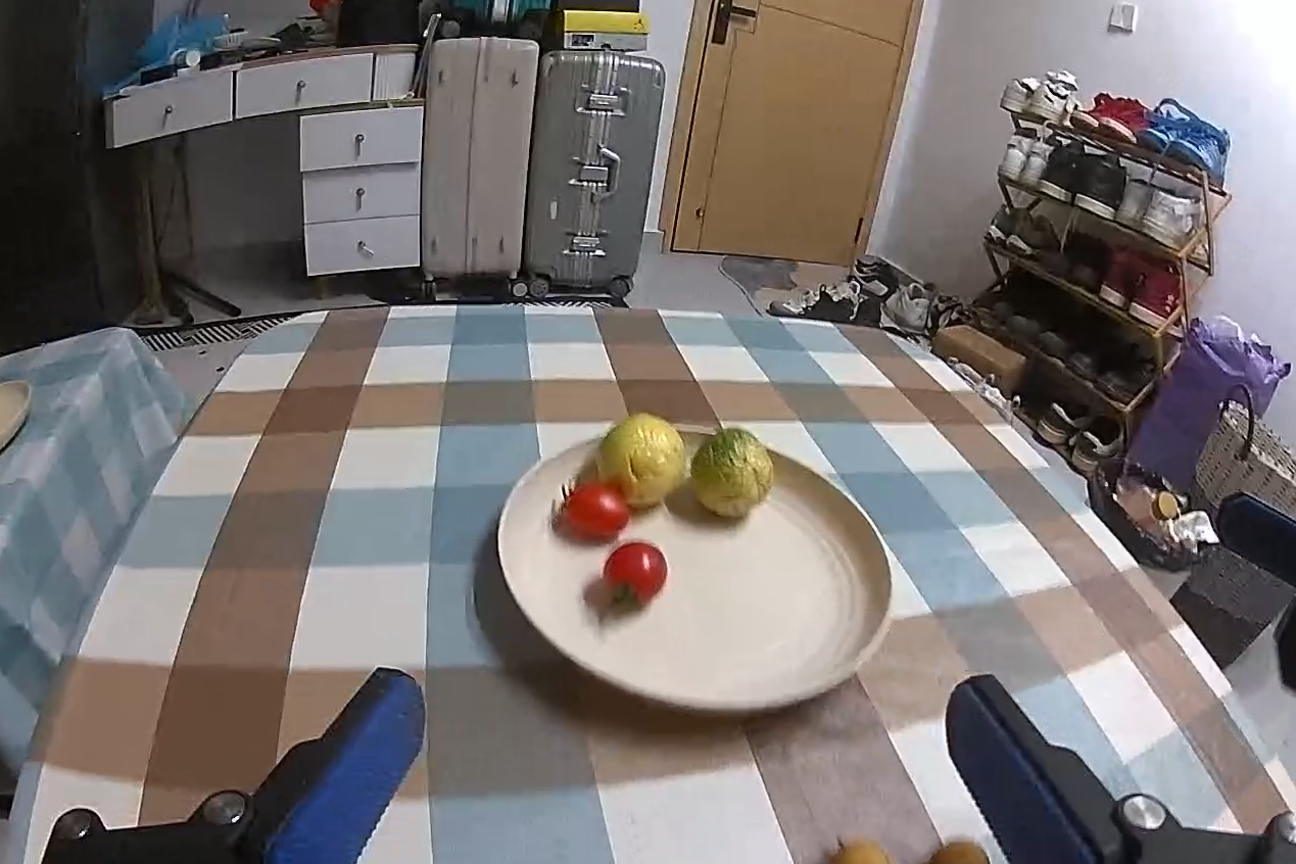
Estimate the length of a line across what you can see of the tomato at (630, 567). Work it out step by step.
Actual size ≈ 2.9 cm
Opposite edges: (613, 550), (657, 594)
Size in pixels = √((657 - 613)² + (594 - 550)²) = 62 px
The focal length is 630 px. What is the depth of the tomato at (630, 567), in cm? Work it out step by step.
Distance = focal length · actual size / size in pixels = 630 · 2.9 / 62 = 29.5 cm
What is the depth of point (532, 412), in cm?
42.8
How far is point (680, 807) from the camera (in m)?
0.221
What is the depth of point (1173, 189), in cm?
109.0
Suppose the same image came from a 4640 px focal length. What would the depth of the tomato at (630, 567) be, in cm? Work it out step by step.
Distance = focal length · actual size / size in pixels = 4640 · 2.9 / 62 = 217.0 cm
